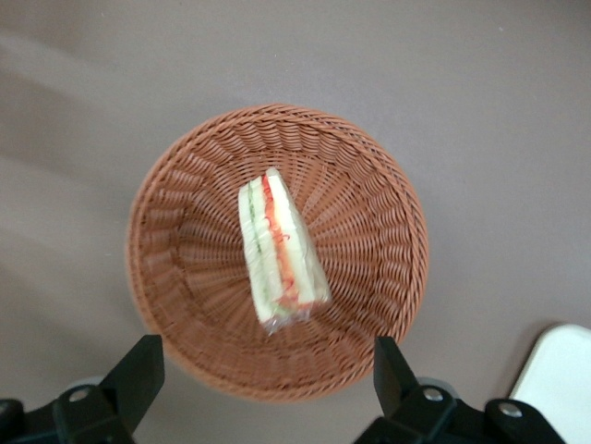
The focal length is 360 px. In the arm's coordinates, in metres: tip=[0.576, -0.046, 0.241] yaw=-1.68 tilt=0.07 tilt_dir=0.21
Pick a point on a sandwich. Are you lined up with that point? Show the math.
Sandwich: pixel (278, 244)
Where the gripper would land: (284, 279)
Offset right in the picture ≈ -0.006 m
Offset up in the picture ≈ 0.024 m
Picture right, in the arm's axes = (cos(yaw), sin(yaw)) = (cos(-1.68), sin(-1.68)) = (-0.109, -0.994)
Picture up, in the arm's axes = (-sin(yaw), cos(yaw)) = (0.994, -0.109)
Move = offset right · picture right + offset up · picture up = -0.006 · (-0.109, -0.994) + 0.024 · (0.994, -0.109) = (0.025, 0.003) m
Goal = tip + move = (0.576, -0.046) + (0.025, 0.003) = (0.601, -0.043) m
Distance to move = √(0.025² + 0.003²) = 0.025 m
Lined up (within 0.02 m)? 0.025 ≥ 0.02, so no
